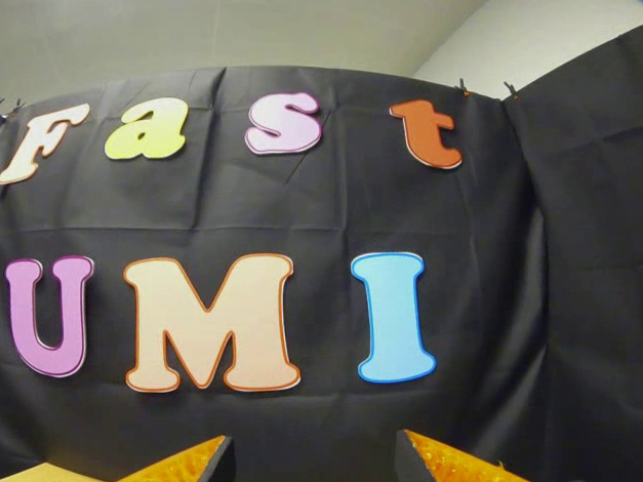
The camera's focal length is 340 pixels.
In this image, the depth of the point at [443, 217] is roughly 32 inches.
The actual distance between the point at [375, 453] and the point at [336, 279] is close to 17 inches.
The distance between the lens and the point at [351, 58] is 94 inches.
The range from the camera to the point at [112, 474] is 17 inches.
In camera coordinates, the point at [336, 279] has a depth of 27 inches.
